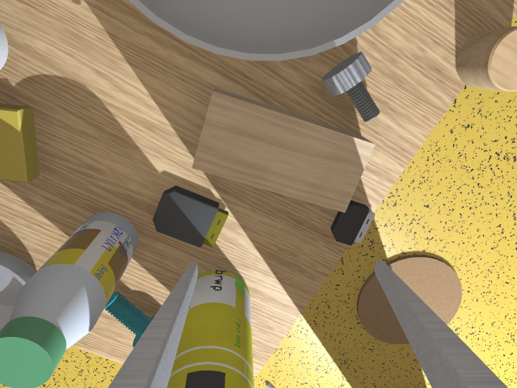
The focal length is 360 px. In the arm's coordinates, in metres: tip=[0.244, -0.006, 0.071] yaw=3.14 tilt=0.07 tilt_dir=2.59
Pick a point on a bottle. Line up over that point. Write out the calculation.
Bottle: pixel (64, 299)
Where the gripper would land: (268, 188)
Offset right in the picture ≈ -0.109 m
Offset up in the picture ≈ -0.022 m
Picture right, in the arm's axes = (cos(yaw), sin(yaw)) = (cos(3.14), sin(3.14)) = (-1.000, 0.002)
Picture up, in the arm's axes = (-sin(yaw), cos(yaw)) = (-0.002, -1.000)
Move = offset right * picture right + offset up * picture up = -0.109 * (-1.000, 0.002) + (-0.022) * (-0.002, -1.000) = (0.109, 0.022) m
New position = tip + move = (0.244, -0.006) + (0.109, 0.022) = (0.353, 0.016) m
Length of the move = sqrt(0.109^2 + 0.022^2) = 0.111 m
Lined up before moving (within 0.02 m)? 0.111 >= 0.02, so no
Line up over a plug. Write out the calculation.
Plug: pixel (189, 217)
Where the gripper would land: (268, 188)
Offset right in the picture ≈ -0.057 m
Offset up in the picture ≈ -0.015 m
Picture right, in the arm's axes = (cos(yaw), sin(yaw)) = (cos(3.14), sin(3.14)) = (-1.000, 0.002)
Picture up, in the arm's axes = (-sin(yaw), cos(yaw)) = (-0.002, -1.000)
Move = offset right * picture right + offset up * picture up = -0.057 * (-1.000, 0.002) + (-0.015) * (-0.002, -1.000) = (0.057, 0.015) m
New position = tip + move = (0.244, -0.006) + (0.057, 0.015) = (0.301, 0.009) m
Length of the move = sqrt(0.057^2 + 0.015^2) = 0.059 m
Lined up before moving (within 0.02 m)? 0.059 >= 0.02, so no
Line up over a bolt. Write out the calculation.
Bolt: pixel (350, 80)
Where the gripper would land: (268, 188)
Offset right in the picture ≈ 0.047 m
Offset up in the picture ≈ 0.076 m
Picture right, in the arm's axes = (cos(yaw), sin(yaw)) = (cos(3.14), sin(3.14)) = (-1.000, 0.002)
Picture up, in the arm's axes = (-sin(yaw), cos(yaw)) = (-0.002, -1.000)
Move = offset right * picture right + offset up * picture up = 0.047 * (-1.000, 0.002) + 0.076 * (-0.002, -1.000) = (-0.047, -0.076) m
New position = tip + move = (0.244, -0.006) + (-0.047, -0.076) = (0.197, -0.082) m
Length of the move = sqrt((-0.047)^2 + (-0.076)^2) = 0.089 m
Lined up before moving (within 0.02 m)? 0.089 >= 0.02, so no
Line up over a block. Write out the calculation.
Block: pixel (281, 151)
Where the gripper would land: (268, 188)
Offset right in the picture ≈ 0.006 m
Offset up in the picture ≈ 0.034 m
Picture right, in the arm's axes = (cos(yaw), sin(yaw)) = (cos(3.14), sin(3.14)) = (-1.000, 0.002)
Picture up, in the arm's axes = (-sin(yaw), cos(yaw)) = (-0.002, -1.000)
Move = offset right * picture right + offset up * picture up = 0.006 * (-1.000, 0.002) + 0.034 * (-0.002, -1.000) = (-0.006, -0.034) m
New position = tip + move = (0.244, -0.006) + (-0.006, -0.034) = (0.238, -0.040) m
Length of the move = sqrt((-0.006)^2 + (-0.034)^2) = 0.035 m
Lined up before moving (within 0.02 m)? 0.035 >= 0.02, so no
